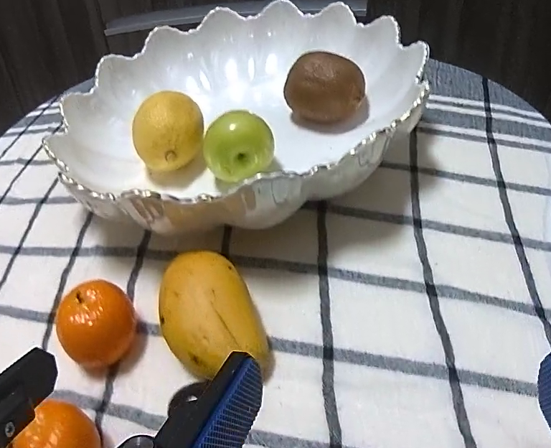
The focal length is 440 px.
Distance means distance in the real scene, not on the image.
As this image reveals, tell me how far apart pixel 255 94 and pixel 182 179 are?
12.1cm

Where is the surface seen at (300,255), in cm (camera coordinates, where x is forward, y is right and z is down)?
(25.8, 1.4, 1.8)

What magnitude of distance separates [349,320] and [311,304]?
0.023 m

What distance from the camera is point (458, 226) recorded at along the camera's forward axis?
9.99 inches

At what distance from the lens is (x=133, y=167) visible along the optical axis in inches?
13.09

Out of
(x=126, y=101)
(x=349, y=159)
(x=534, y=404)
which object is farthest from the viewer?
(x=126, y=101)

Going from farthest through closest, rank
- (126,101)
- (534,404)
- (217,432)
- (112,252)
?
1. (126,101)
2. (112,252)
3. (534,404)
4. (217,432)

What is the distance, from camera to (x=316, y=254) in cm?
25.7

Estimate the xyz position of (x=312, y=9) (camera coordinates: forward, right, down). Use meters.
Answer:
(0.763, 0.049, -0.400)

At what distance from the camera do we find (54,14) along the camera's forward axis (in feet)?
2.836

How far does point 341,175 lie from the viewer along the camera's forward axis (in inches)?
9.02

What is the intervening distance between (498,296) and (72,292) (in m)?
0.227

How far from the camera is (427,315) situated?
213mm

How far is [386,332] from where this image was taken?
8.32 inches

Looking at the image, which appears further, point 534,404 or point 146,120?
point 146,120

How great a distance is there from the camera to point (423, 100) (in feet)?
0.788

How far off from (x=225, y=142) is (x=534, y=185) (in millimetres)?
211

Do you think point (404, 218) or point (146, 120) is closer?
point (404, 218)

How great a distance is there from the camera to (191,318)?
20.1 centimetres

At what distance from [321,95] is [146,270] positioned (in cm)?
16.8

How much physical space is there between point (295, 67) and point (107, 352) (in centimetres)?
23.5

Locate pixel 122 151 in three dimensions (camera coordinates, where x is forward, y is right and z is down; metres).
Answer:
(0.341, -0.126, -0.057)

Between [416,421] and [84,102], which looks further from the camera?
[84,102]
